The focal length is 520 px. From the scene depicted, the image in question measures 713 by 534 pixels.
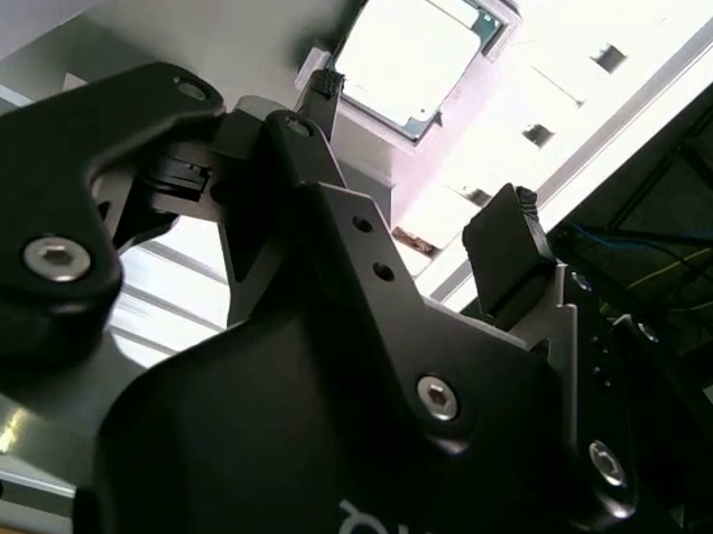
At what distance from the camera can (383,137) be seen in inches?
8.41

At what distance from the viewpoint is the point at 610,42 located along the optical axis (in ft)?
0.65

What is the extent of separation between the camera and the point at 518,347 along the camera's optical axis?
98 millimetres

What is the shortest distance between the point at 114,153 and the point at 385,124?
0.14m

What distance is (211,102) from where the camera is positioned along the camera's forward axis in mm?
107

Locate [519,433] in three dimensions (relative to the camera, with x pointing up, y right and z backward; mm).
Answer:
(-26, 26, -81)

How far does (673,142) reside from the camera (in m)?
1.04

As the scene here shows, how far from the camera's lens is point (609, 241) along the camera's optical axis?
3.927ft

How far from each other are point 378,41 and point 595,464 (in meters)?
0.16

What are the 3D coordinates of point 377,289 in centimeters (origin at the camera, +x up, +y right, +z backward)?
(-0.4, 0.3, -8.0)

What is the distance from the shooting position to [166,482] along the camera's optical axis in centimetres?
5.4

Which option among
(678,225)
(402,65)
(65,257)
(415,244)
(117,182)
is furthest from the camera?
(678,225)

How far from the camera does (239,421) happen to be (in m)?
0.06

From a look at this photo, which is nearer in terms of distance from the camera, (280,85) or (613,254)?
(280,85)

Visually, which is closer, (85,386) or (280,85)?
(85,386)

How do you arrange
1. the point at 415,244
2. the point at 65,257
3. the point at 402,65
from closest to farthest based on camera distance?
the point at 65,257 < the point at 402,65 < the point at 415,244

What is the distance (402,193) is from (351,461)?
0.634 feet

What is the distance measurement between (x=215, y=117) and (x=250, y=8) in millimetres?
108

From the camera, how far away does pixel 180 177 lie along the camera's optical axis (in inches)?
4.22

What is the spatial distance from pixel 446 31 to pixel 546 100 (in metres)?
0.06

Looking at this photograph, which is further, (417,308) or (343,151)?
(343,151)

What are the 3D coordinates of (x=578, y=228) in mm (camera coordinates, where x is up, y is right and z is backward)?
(90, 519, -1188)

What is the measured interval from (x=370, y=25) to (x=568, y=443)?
0.16m
